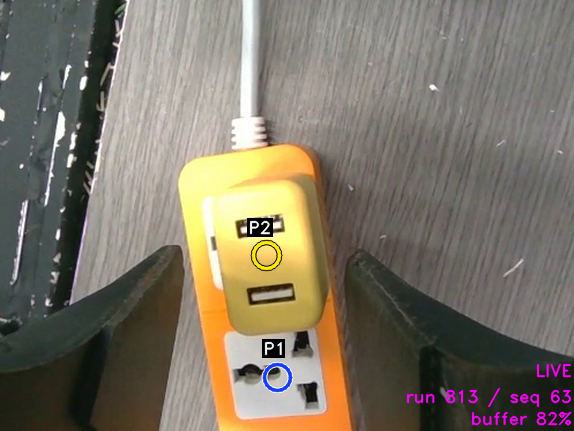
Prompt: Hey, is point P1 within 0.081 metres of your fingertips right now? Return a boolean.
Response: True

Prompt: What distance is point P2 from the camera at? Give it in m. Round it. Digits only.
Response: 0.13

